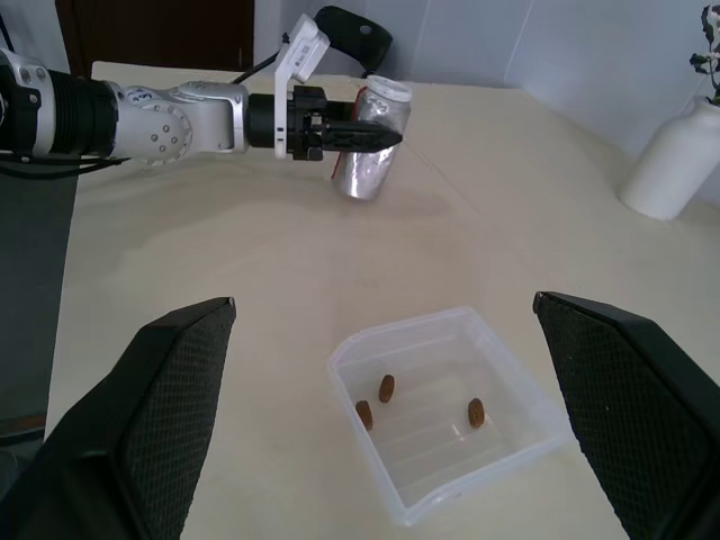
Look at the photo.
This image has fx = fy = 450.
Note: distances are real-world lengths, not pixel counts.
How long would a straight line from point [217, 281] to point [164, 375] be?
11.6 inches

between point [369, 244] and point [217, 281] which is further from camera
point [369, 244]

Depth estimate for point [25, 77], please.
10.9 inches

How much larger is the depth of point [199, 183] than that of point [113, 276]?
4.4 inches

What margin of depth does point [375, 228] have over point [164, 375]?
14.8 inches

